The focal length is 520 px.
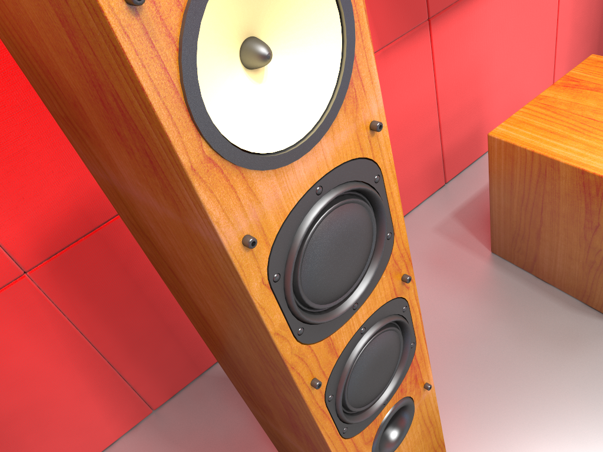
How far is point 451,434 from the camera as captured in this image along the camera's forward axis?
101 cm

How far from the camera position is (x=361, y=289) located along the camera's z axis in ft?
1.81

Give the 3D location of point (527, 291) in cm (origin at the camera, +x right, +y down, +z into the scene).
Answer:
(52, 15, 120)

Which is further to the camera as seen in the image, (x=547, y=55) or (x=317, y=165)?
(x=547, y=55)

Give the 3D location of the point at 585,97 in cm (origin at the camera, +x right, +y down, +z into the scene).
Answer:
(58, -26, 107)

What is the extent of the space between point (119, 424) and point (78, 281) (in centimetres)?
41

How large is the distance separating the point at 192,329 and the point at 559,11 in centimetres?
134

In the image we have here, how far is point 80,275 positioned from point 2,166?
0.25 meters

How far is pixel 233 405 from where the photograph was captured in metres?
1.19

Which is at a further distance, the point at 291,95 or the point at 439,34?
the point at 439,34

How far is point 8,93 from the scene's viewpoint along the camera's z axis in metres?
0.77

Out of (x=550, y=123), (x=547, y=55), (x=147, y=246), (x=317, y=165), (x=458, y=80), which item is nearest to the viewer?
(x=317, y=165)

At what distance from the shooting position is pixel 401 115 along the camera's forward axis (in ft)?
4.23

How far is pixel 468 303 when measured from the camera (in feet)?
4.00

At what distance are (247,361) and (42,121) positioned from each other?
0.51 meters

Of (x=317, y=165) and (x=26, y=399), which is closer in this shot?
(x=317, y=165)

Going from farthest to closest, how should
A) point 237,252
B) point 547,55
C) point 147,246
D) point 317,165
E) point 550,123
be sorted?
point 547,55, point 550,123, point 147,246, point 317,165, point 237,252

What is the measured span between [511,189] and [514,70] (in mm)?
550

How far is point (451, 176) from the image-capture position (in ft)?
5.02

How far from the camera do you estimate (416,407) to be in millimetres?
782

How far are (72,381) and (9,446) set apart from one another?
171 millimetres

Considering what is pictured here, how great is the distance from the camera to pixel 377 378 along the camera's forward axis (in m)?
0.64

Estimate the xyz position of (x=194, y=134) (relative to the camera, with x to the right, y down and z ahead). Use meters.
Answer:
(-0.07, -0.06, 0.34)
